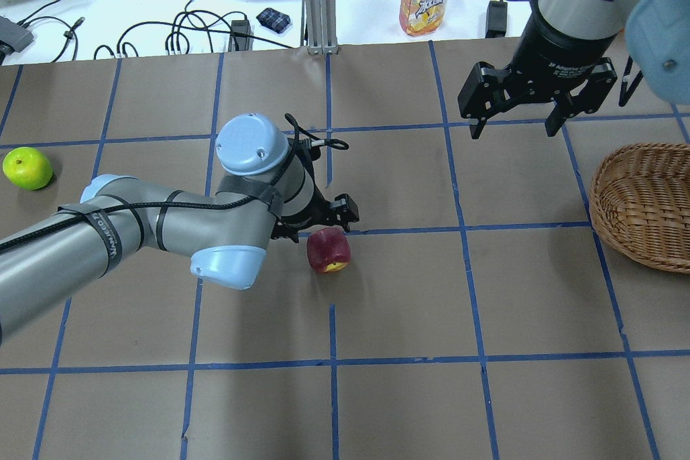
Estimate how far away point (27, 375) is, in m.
0.803
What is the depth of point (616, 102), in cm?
97.2
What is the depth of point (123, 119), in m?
1.029
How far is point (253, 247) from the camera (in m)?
0.516
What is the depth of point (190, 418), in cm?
76.1
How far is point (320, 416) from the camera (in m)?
0.750
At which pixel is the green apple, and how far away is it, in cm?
(26, 167), 90.5 cm
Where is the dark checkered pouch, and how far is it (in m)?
(278, 22), 1.204 m
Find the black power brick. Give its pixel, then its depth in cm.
(239, 26), 121.2 cm
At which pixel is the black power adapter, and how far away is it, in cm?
(497, 13), 114.2 cm
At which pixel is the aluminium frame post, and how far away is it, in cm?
(318, 17), 97.8 cm
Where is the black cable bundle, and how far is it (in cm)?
(200, 24), 122.6 cm
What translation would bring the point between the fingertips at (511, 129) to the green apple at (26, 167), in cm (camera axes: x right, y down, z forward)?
-80.0, -0.6, 33.6
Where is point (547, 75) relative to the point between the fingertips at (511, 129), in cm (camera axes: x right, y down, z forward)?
-2.0, -1.9, -13.2
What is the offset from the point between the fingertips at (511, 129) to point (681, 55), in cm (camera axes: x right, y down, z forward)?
-3.3, 3.3, -31.1
